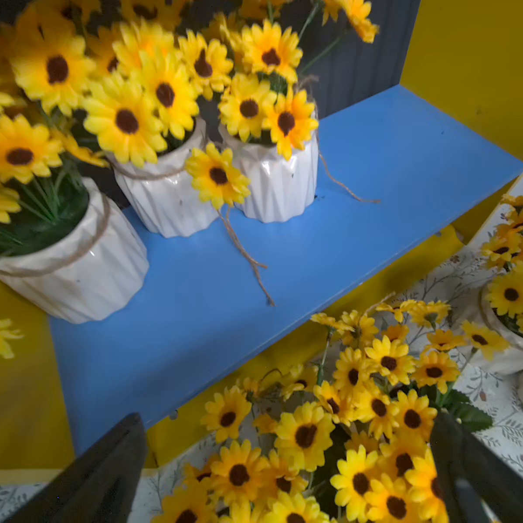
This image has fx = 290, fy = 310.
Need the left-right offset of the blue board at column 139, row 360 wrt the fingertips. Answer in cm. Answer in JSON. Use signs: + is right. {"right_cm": -11.4}
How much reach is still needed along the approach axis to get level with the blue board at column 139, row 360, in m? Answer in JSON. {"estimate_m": 0.108}
